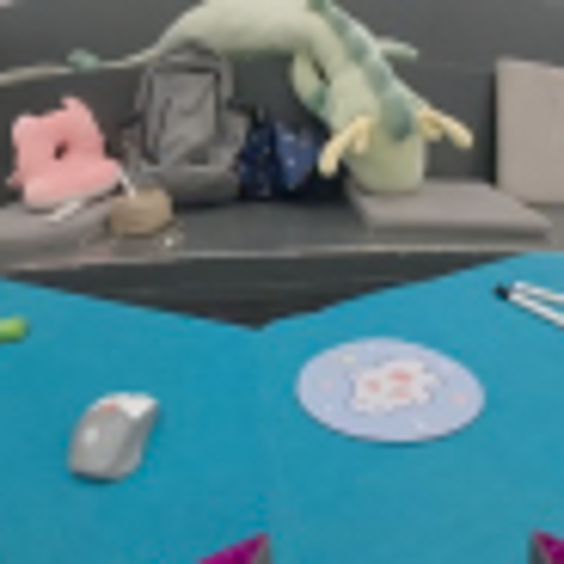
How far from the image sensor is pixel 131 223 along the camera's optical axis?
1178 mm

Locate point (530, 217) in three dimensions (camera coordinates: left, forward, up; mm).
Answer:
(-593, 1204, 169)

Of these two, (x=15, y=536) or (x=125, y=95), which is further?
(x=125, y=95)

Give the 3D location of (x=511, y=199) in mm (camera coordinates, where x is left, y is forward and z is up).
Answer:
(-629, 1394, 244)

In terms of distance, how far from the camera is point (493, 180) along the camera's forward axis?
1.607 m

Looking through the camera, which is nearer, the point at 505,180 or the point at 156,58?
the point at 156,58

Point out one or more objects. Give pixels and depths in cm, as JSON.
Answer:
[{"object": "round white disc", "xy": [389, 395], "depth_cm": 54.1}, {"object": "blue mat", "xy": [272, 518], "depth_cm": 38.8}, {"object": "small grey mouse", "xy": [113, 432], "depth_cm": 45.3}, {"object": "green plush toy", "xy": [315, 76], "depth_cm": 142.4}]

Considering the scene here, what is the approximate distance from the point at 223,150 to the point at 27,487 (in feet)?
3.570

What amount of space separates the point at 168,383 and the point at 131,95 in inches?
44.62

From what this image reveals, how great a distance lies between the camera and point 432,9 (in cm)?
189.7

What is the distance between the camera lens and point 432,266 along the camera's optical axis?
106.0 centimetres

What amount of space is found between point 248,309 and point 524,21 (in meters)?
1.774

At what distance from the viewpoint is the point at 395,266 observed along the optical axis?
3.467ft

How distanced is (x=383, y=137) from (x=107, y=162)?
73.5 cm

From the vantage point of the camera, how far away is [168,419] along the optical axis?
1.710 feet

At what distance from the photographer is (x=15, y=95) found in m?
1.408

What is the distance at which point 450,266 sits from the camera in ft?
3.484

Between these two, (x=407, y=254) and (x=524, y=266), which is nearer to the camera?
(x=524, y=266)
